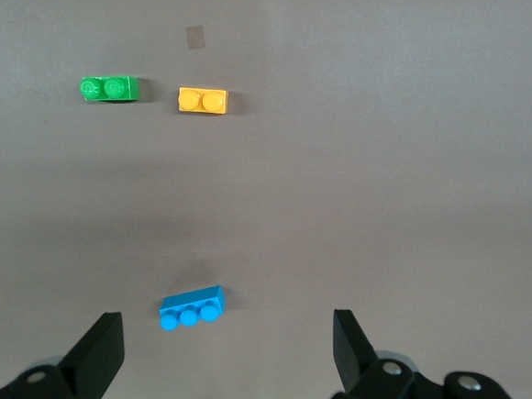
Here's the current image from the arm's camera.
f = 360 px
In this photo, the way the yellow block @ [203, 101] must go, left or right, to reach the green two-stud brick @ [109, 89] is left.
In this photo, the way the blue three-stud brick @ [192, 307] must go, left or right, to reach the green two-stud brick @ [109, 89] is left.
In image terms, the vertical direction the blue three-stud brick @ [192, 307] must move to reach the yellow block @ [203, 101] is up.
